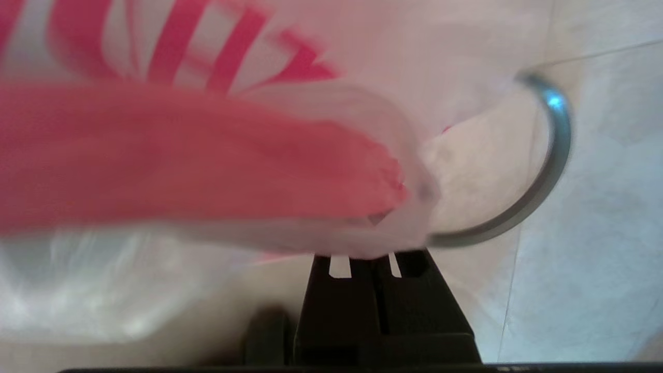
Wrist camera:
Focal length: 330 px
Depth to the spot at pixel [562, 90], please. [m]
0.385 meters.

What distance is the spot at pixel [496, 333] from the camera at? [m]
0.632 meters.

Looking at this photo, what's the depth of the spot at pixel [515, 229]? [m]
0.496 meters.

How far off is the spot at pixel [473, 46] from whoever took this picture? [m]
0.339 meters.

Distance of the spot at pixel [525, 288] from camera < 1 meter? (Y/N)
Y.

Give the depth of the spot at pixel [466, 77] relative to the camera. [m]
0.357 meters.

